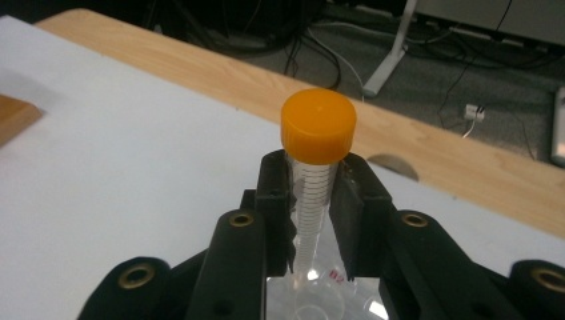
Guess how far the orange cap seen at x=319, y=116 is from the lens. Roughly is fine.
6cm
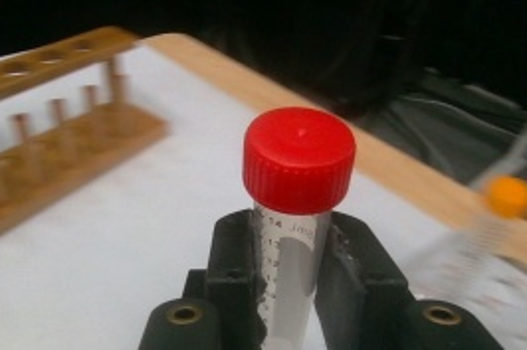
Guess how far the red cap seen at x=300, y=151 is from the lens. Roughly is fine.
6cm
